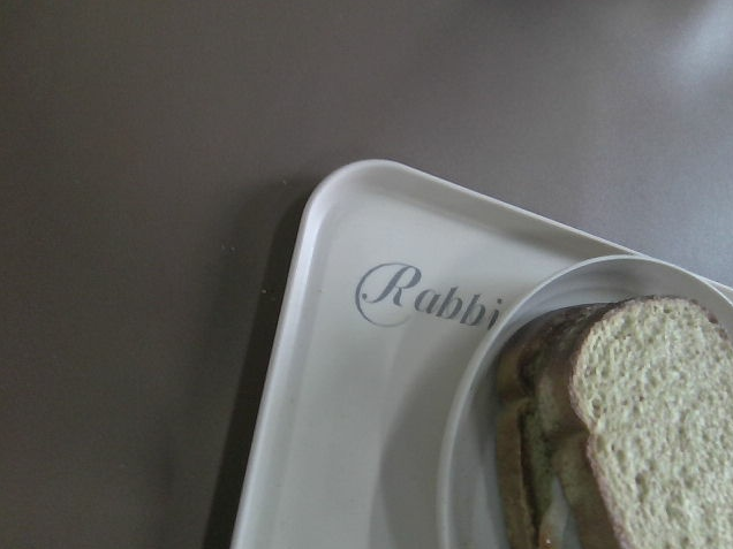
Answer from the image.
Checking: how far is the spot at [257, 338] from my camera right now?
Answer:
8 inches
Determine whether the spot at [606, 244] is positioned at a distance of less than 20 inches from the camera.
Answer:
yes
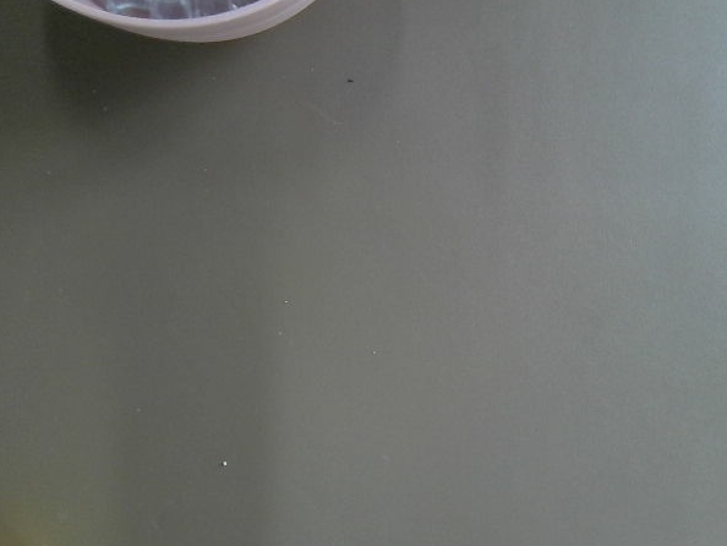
Checking: how far is the spot at [333, 469] from my camera right now?
Answer:
13 inches
Determine whether the spot at [700, 165] is positioned at a distance of less than 7 inches from the camera.
Answer:
no
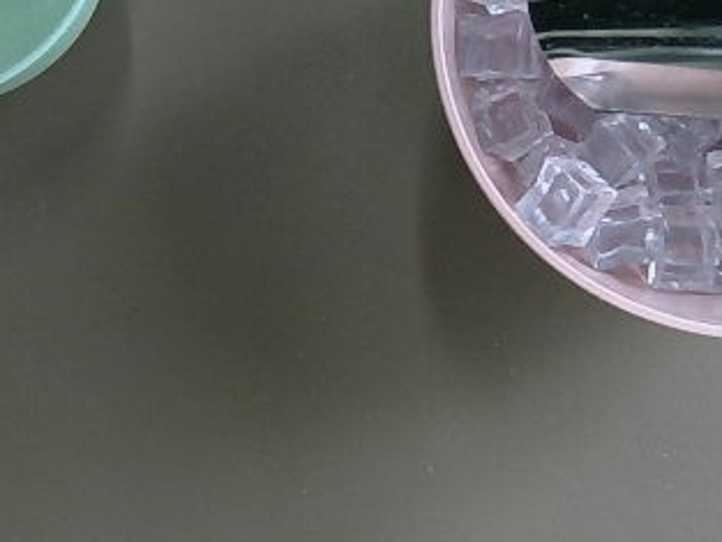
Checking: how far is the spot at [252, 483] from my camera right now?
Answer:
16 inches
Determine whether the spot at [690, 271] is positioned at a distance of less than 7 inches from the camera.
Answer:
no
